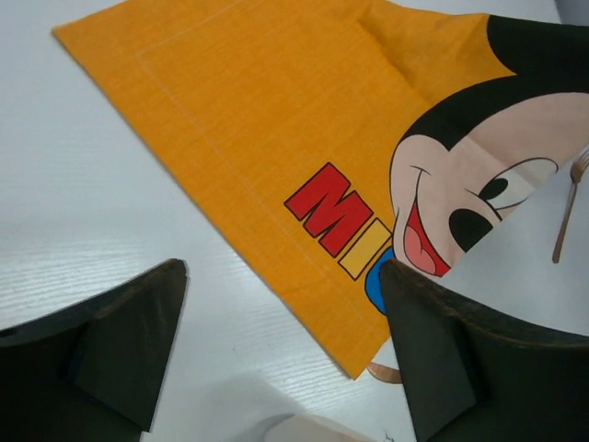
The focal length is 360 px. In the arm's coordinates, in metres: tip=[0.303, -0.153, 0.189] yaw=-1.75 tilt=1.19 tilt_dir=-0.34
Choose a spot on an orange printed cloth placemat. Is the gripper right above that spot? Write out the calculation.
Orange printed cloth placemat: pixel (329, 129)
Going straight down, the gripper lands at: (210, 297)
Offset right in the picture ≈ 0.116 m
Offset up in the picture ≈ 0.184 m
Picture right, in the arm's axes = (cos(yaw), sin(yaw)) = (cos(-1.75), sin(-1.75)) = (-0.178, -0.984)
Picture up, in the arm's axes = (-sin(yaw), cos(yaw)) = (0.984, -0.178)
Move = offset right × picture right + offset up × picture up = 0.116 × (-0.178, -0.984) + 0.184 × (0.984, -0.178) = (0.160, -0.147) m
Goal = tip + move = (0.303, -0.153) + (0.160, -0.147) = (0.463, -0.300) m
Length of the move = √(0.160² + (-0.147)²) = 0.217 m
Lined up (within 0.02 m)? 0.217 ≥ 0.02, so no
